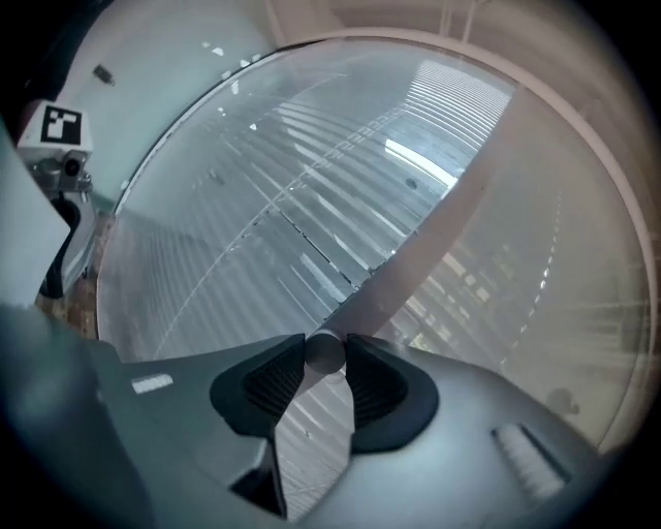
the surface at (429, 217) distance from the surface at (279, 365) ... 0.15 m
spatial distance the surface at (232, 146) to the surface at (212, 160) ... 0.05 m
farther from viewpoint the surface at (323, 244) vs the surface at (212, 160) ... the surface at (212, 160)
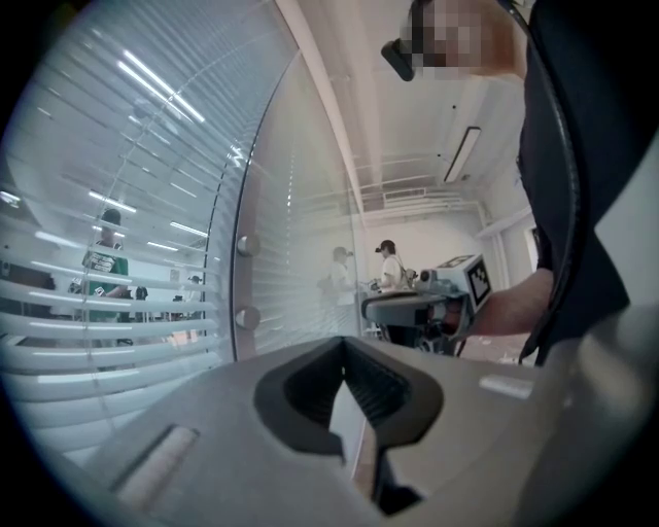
the surface at (441, 134) distance from the surface at (392, 154) ... 0.87 m
spatial distance the surface at (230, 356) to the surface at (338, 224) ... 0.80 m
farther from viewpoint the surface at (230, 356) vs the surface at (418, 388) ... the surface at (230, 356)
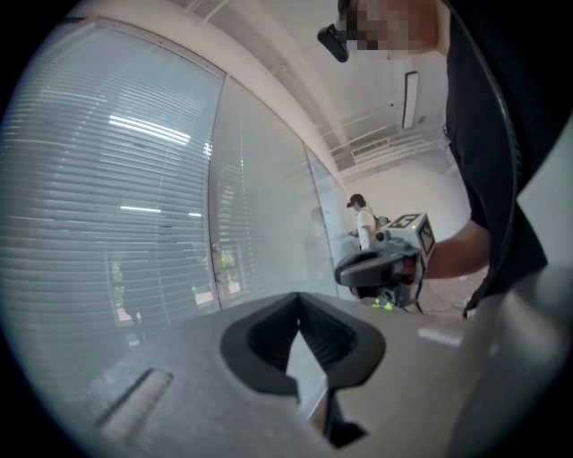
the surface at (401, 204) distance from the surface at (382, 128) ... 1.66 m
spatial distance the surface at (179, 291) to the surface at (237, 197) ... 0.38 m
farther from viewpoint the surface at (382, 128) vs the surface at (375, 139) ... the surface at (375, 139)
